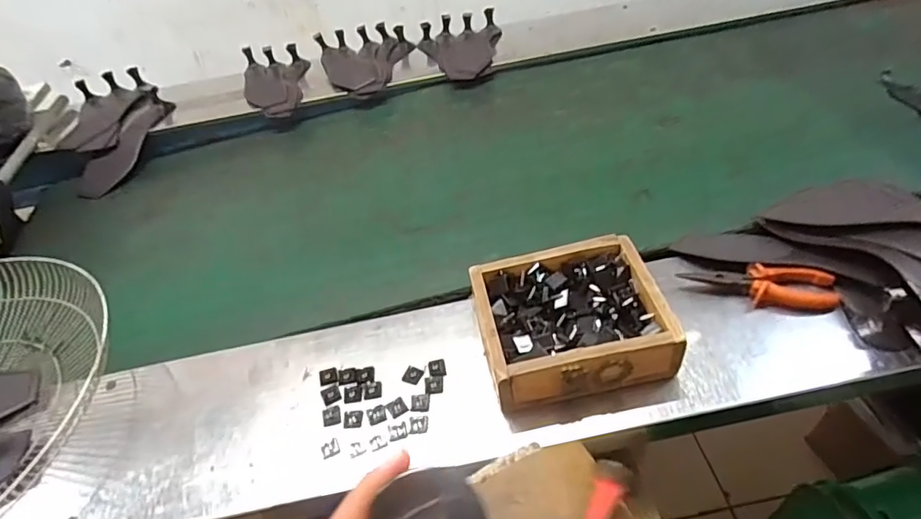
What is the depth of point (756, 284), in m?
0.55
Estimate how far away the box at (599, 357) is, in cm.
54.1
